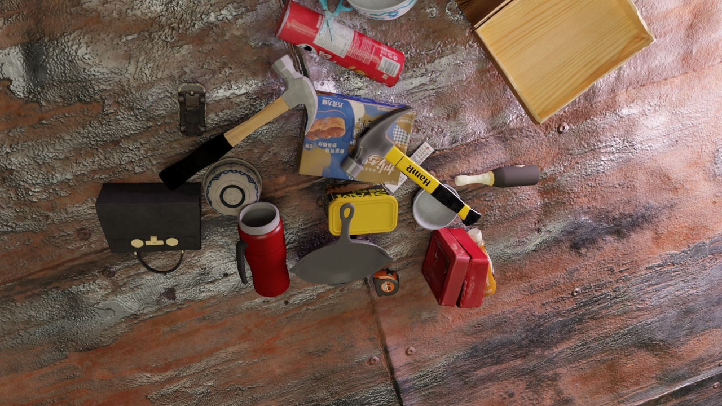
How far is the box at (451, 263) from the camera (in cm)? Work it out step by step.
Opposite edges: (459, 228), (459, 307)
Actual size ≈ 17.3 cm
Size in the image = 307 - 228 = 79 px
Focal length ≈ 520 px
Depth = focal length · actual size / size in the image = 520 · 17.3 / 79 = 113.9 cm
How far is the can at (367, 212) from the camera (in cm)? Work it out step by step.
Opposite edges: (324, 209), (398, 209)
Actual size ≈ 14.8 cm
Size in the image = 398 - 324 = 74 px
Depth = focal length · actual size / size in the image = 520 · 14.8 / 74 = 104.0 cm
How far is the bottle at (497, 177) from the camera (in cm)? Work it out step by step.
Opposite edges: (454, 181), (539, 174)
Actual size ≈ 18.5 cm
Size in the image = √((539 - 454)² + (181 - 174)²) = 85 px
Depth = focal length · actual size / size in the image = 520 · 18.5 / 85 = 113.2 cm
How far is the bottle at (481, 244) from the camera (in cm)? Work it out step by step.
Opposite edges: (474, 228), (492, 294)
Actual size ≈ 15.8 cm
Size in the image = √((492 - 474)² + (294 - 228)²) = 68 px
Depth = focal length · actual size / size in the image = 520 · 15.8 / 68 = 120.8 cm
